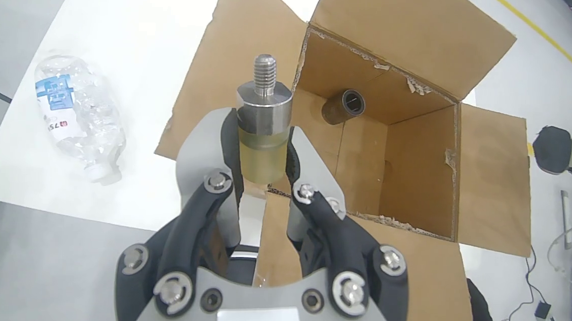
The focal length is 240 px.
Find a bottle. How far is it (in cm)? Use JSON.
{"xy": [79, 117], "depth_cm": 31.4}
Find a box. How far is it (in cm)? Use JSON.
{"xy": [416, 173], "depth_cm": 43.2}
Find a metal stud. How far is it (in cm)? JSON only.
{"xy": [264, 107], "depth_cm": 11.4}
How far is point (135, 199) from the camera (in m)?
0.358
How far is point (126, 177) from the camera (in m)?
0.361
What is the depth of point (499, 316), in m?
1.413
